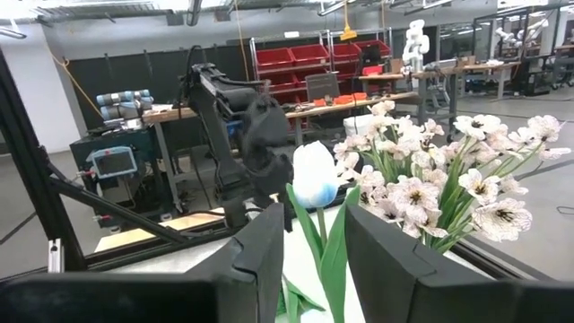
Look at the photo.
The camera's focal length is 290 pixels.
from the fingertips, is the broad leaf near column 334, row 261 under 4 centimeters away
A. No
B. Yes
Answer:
A
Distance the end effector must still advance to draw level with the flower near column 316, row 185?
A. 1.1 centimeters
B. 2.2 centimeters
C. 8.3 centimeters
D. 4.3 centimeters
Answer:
C
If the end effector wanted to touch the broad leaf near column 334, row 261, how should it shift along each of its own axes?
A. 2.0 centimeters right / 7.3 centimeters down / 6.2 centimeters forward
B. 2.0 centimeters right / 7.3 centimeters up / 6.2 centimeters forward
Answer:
A
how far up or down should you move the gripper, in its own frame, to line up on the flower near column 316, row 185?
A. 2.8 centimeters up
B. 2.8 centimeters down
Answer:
B
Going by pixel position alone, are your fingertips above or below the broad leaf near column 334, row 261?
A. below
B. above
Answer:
B
